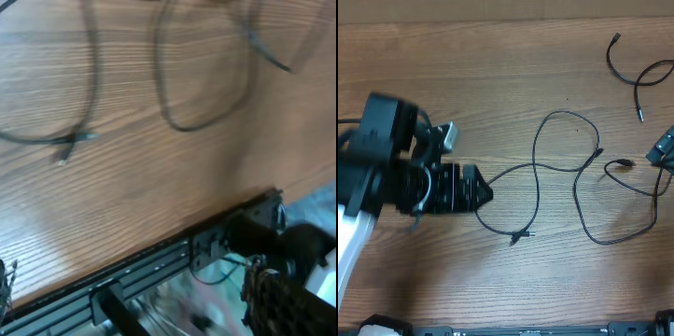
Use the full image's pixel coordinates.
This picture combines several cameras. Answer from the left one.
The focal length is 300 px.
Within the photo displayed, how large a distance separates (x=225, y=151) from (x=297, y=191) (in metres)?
0.279

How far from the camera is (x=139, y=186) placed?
0.411m

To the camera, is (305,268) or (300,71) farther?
(300,71)

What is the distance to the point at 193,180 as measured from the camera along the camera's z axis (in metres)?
0.476

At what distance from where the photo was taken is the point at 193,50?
0.413 metres

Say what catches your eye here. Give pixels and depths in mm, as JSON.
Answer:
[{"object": "connector", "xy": [76, 140], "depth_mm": 330}]

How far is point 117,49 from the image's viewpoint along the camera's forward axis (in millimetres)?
341

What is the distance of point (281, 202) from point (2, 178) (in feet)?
1.668

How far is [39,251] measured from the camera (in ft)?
1.107

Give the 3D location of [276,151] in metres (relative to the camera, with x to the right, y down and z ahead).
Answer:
(0.204, -0.031, 0.606)

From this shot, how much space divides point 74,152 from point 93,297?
7.36 inches

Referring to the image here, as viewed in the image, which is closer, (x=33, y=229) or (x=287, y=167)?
(x=33, y=229)

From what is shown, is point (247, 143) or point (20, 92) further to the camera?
point (247, 143)

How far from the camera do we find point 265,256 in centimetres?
43.4

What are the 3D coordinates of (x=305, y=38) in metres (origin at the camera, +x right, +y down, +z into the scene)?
(0.244, -0.232, 0.574)

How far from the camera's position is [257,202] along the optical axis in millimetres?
581

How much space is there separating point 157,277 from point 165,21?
351mm

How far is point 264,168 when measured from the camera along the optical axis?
592 millimetres
